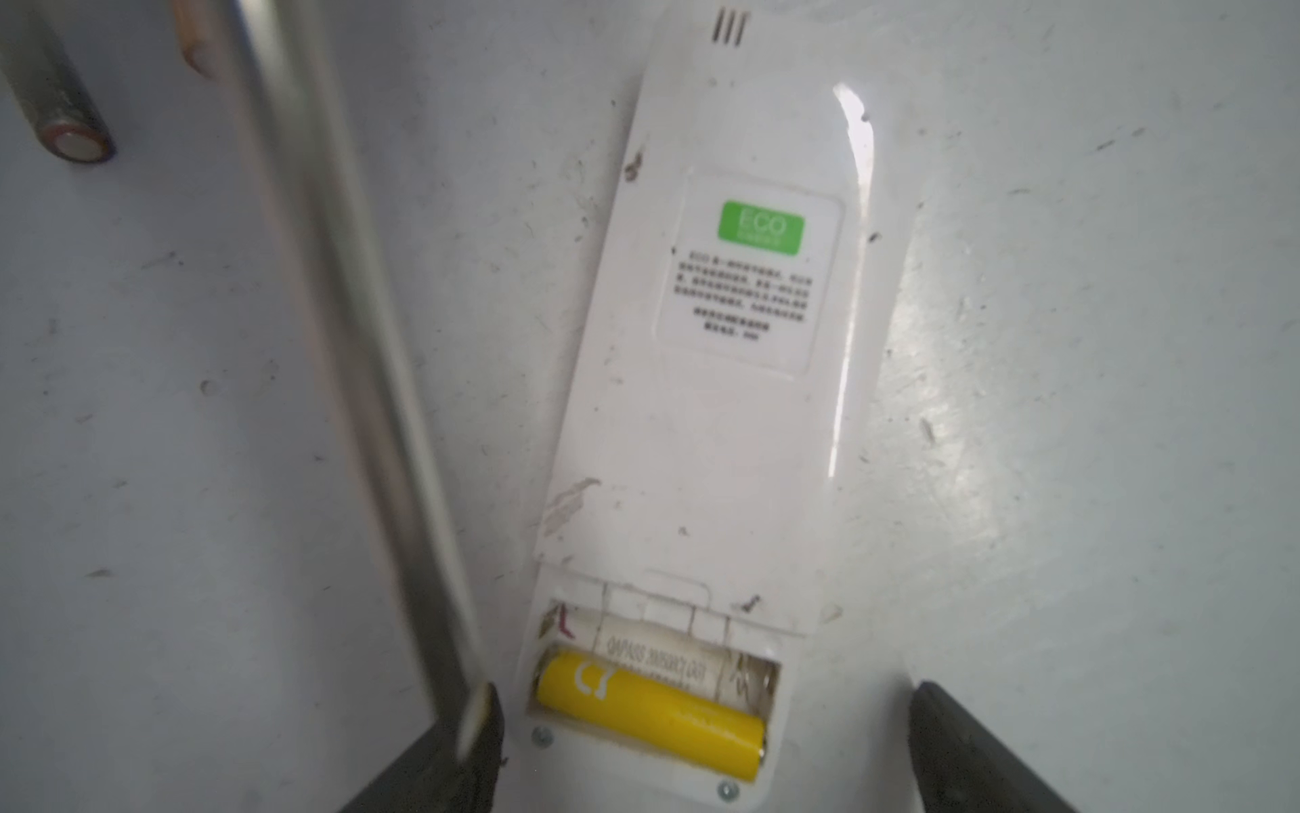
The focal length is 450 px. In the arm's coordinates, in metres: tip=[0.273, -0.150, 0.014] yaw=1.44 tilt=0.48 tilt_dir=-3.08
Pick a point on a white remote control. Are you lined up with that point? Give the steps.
White remote control: at (709, 422)
Spot straight below the gripper: (696, 708)
Gap right in the image ≈ 0.004 m
Gap up in the image ≈ 0.055 m
Image right, in the arm's axes = (cos(yaw), sin(yaw)) = (cos(1.44), sin(1.44)) = (0.130, 0.991)
Image up, in the arm's axes = (-sin(yaw), cos(yaw)) = (-0.991, 0.130)
Move = gap right × image right + gap up × image up = 0.004 × (0.130, 0.991) + 0.055 × (-0.991, 0.130) = (-0.054, 0.011) m
Goal = tip + move = (0.273, -0.150) + (-0.054, 0.011) = (0.219, -0.139) m
Distance to move = √((-0.054)² + 0.011²) = 0.055 m
Lined up (within 0.02 m)? 0.055 ≥ 0.02, so no
